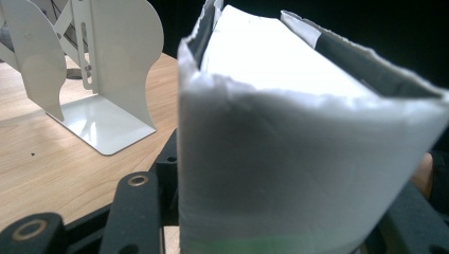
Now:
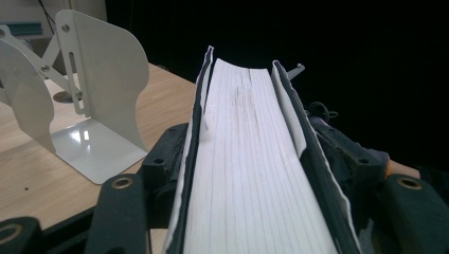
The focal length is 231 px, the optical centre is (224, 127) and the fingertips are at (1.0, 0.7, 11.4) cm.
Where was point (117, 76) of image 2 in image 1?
[129, 48]
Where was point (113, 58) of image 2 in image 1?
[127, 29]
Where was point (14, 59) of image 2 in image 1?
[29, 21]
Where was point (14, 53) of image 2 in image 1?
[29, 11]
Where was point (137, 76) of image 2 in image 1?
[150, 47]
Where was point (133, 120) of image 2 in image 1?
[143, 96]
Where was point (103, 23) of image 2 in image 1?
out of view
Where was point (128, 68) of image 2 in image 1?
[142, 39]
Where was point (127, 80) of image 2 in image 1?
[139, 52]
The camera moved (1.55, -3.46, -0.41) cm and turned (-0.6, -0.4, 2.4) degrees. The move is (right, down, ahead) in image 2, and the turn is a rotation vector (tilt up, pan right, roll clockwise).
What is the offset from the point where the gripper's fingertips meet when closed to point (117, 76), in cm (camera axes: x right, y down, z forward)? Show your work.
Same point in image 1: (129, 48)
Lens distortion: small
Corrected for the turn = (129, 48) rotated by (0.6, 0.4, -2.4) degrees = (127, 50)
Shift in y = 50 - 76 = -26 px
Pixels from centre = 50 - 127 = -77 px
Depth = (focal length × move down - pixels from centre × move ahead) / shift = (231 × (-3.46) - (-77) × (-0.41)) / (-26) = (-799.26 - 31.57) / (-26) = -830.83 / (-26) = 32.0 cm
Right of the camera ≈ -15.0 cm
Down from the camera ≈ -7.1 cm
Offset = (right, down, depth) - fingertips = (-15.0, -7.1, 32.0) - (1.0, 0.7, 11.4) = (-16.0, -7.8, 20.6) cm
Would closing now pinch that exact spot? no
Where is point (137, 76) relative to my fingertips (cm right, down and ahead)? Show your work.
Same point in image 1: (150, 47)
Lens distortion: small
Corrected for the turn = (150, 47) rotated by (0.6, 0.4, -2.4) degrees = (148, 48)
Shift in y = 48 - 76 = -28 px
Pixels from centre = 48 - 127 = -79 px
Depth = (focal length × move down - pixels from centre × move ahead) / shift = (231 × (-3.46) - (-79) × (-0.41)) / (-28) = (-799.26 - 32.39) / (-28) = -831.65 / (-28) = 29.7 cm
Right of the camera = (x - centre x) × depth / focal length = (137 - 224) × 29.7 / 231 = -11.2 cm
Down from the camera = (y - centre y) × depth / focal length = (76 - 127) × 29.7 / 231 = -6.6 cm
Offset = (right, down, depth) - fingertips = (-11.2, -6.6, 29.7) - (1.0, 0.7, 11.4) = (-12.2, -7.3, 18.3) cm
Would closing now pinch that exact spot? no
